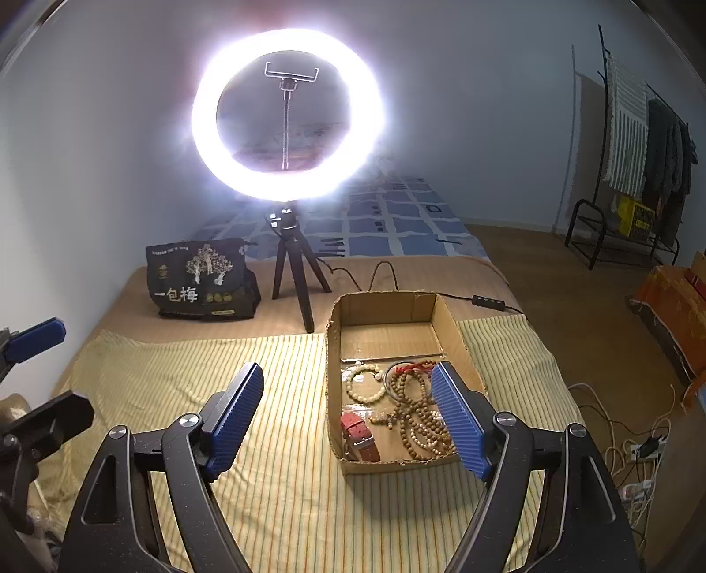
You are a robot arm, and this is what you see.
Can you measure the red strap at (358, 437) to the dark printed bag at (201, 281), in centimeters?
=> 38.9 cm.
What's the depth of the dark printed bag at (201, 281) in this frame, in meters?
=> 0.452 m.
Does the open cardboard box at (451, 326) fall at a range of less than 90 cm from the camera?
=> Yes.
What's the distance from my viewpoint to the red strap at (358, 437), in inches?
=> 9.3 in.
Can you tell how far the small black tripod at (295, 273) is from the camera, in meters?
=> 0.437 m.
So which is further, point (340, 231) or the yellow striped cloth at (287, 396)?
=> Point (340, 231).
